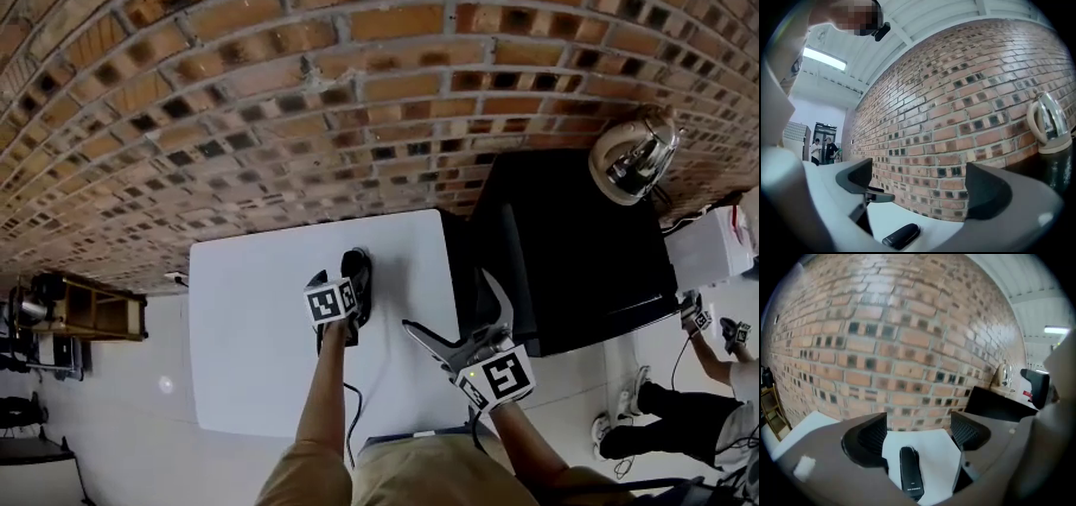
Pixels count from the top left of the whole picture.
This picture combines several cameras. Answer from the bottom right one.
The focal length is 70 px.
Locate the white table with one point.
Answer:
(930, 448)

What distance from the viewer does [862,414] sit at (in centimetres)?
34.1

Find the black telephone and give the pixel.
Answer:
(911, 478)
